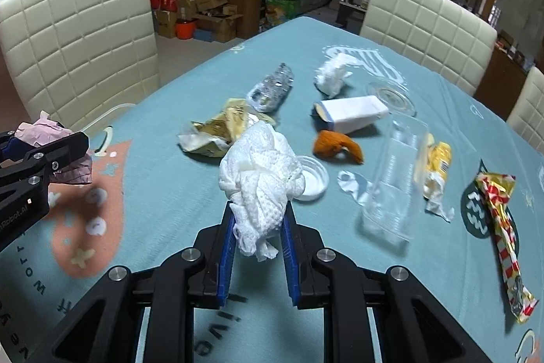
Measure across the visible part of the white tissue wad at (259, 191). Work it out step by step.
Actual size ≈ 3.8 cm
Edge pixels: (231, 200), (304, 178)
Size in the image = √((304 - 231)² + (200 - 178)²) = 76 px
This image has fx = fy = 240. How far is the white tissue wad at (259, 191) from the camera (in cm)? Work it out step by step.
Depth = focal length × actual size / size in the image = 240 × 3.8 / 76 = 12.0 cm
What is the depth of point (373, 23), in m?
0.544
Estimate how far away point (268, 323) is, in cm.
12.7
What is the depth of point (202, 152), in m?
0.204
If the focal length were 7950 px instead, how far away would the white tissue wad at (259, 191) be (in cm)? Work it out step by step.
Depth = focal length × actual size / size in the image = 7950 × 3.8 / 76 = 397.5 cm
